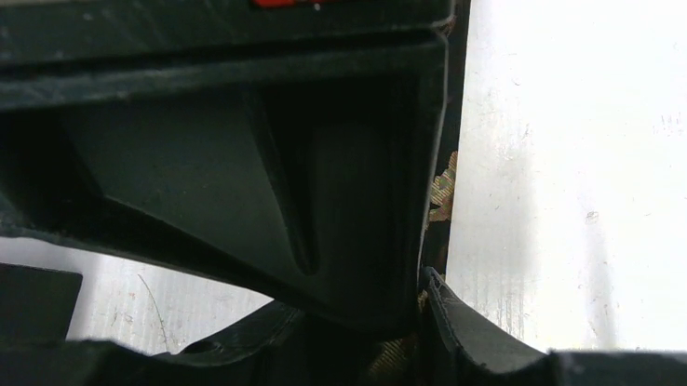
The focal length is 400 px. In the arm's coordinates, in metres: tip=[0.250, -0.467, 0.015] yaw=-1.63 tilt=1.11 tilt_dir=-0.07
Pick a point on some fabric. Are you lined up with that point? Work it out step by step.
Fabric: pixel (397, 357)
Spot straight below the gripper: (378, 273)
Error right in the picture ≈ 0.007 m
Error up in the picture ≈ -0.027 m
Picture right, in the arm's axes = (cos(yaw), sin(yaw)) = (cos(-1.63), sin(-1.63)) = (-0.059, -0.998)
Picture up, in the arm's axes = (-sin(yaw), cos(yaw)) = (0.998, -0.059)
Move = error right × picture right + error up × picture up = 0.007 × (-0.059, -0.998) + (-0.027) × (0.998, -0.059) = (-0.027, -0.005) m
Goal = tip + move = (0.250, -0.467) + (-0.027, -0.005) = (0.223, -0.472) m
Length of the move = √((-0.027)² + (-0.005)²) = 0.027 m
Lined up (within 0.02 m)? 0.027 ≥ 0.02, so no
